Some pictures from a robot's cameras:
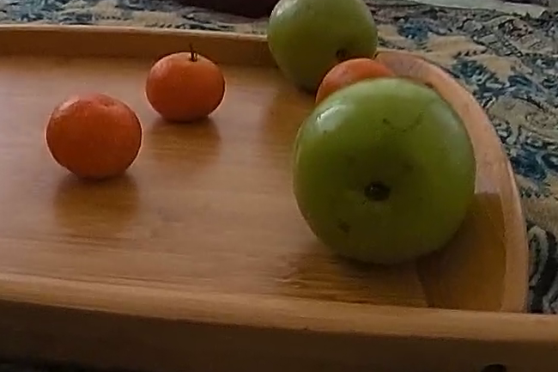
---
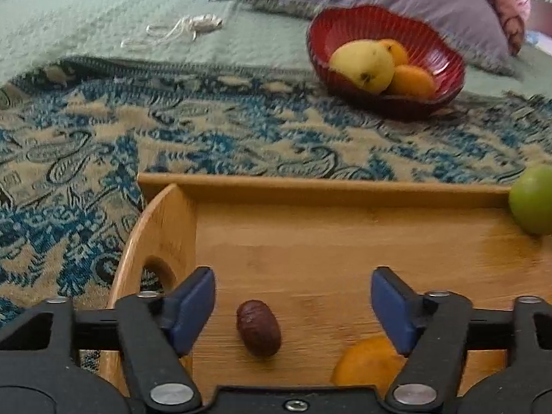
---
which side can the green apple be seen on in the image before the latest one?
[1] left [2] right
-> 2
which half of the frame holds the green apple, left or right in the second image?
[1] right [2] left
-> 1
